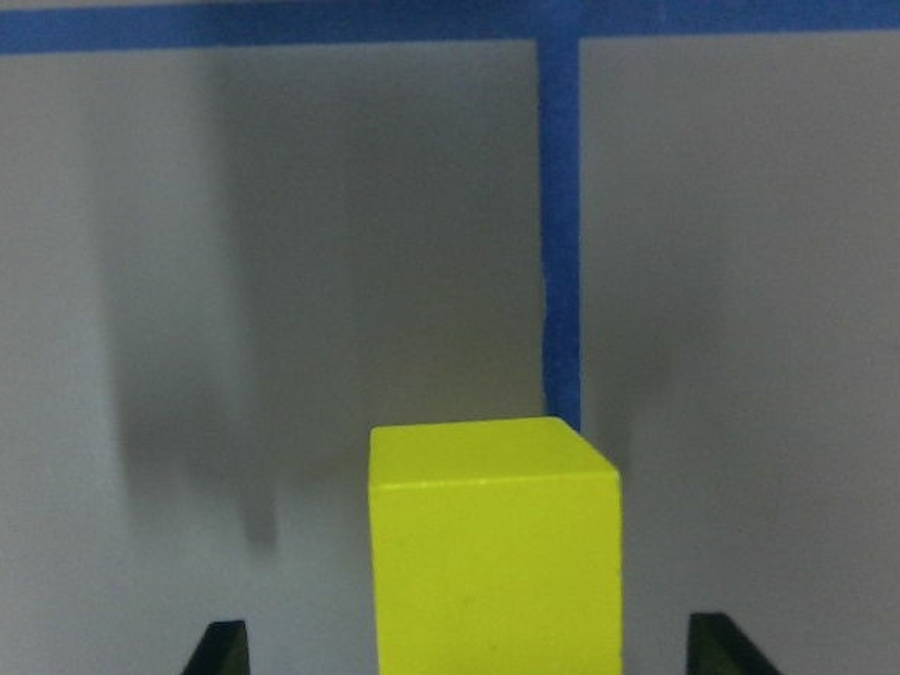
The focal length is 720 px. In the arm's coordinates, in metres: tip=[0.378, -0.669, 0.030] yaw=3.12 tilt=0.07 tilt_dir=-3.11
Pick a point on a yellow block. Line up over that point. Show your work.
Yellow block: at (498, 574)
Where the gripper would land: (463, 633)
Offset right in the image ~ 0.006 m
Offset up in the image ~ 0.019 m
Image right, in the arm's axes = (cos(yaw), sin(yaw)) = (cos(3.12), sin(3.12)) = (-1.000, 0.022)
Image up, in the arm's axes = (-sin(yaw), cos(yaw)) = (-0.022, -1.000)
Move = offset right * image right + offset up * image up = 0.006 * (-1.000, 0.022) + 0.019 * (-0.022, -1.000) = (-0.006, -0.019) m
Target = tip + move = (0.378, -0.669) + (-0.006, -0.019) = (0.372, -0.688) m
Distance to move = sqrt((-0.006)**2 + (-0.019)**2) = 0.01992 m
Lined up already (within 0.02 m)? 0.01992 < 0.02, so yes
